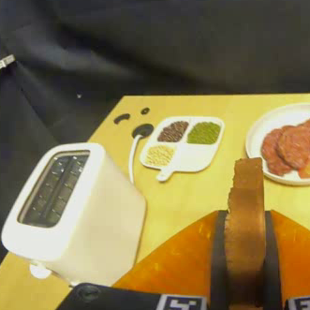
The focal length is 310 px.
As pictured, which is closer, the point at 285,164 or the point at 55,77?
the point at 285,164

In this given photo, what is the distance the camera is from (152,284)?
0.322 feet

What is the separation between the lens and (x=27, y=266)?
56.9cm

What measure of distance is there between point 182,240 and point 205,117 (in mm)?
567

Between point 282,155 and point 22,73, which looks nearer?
point 282,155

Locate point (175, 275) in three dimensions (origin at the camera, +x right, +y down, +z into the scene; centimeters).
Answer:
(0.4, 4.9, 10.2)

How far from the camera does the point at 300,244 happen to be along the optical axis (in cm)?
11.0

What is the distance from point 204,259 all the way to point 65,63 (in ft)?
3.06

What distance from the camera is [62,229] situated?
34.8 cm

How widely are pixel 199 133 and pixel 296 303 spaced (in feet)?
1.88

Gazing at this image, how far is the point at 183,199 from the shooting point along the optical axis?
0.54m

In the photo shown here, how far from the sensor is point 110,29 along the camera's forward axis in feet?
2.46

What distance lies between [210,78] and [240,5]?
0.24 meters

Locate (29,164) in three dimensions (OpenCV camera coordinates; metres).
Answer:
(-0.446, 0.057, 1.024)

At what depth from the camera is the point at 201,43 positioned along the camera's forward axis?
2.212 ft

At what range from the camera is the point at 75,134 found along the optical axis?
3.730 ft

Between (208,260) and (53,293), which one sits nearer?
(208,260)
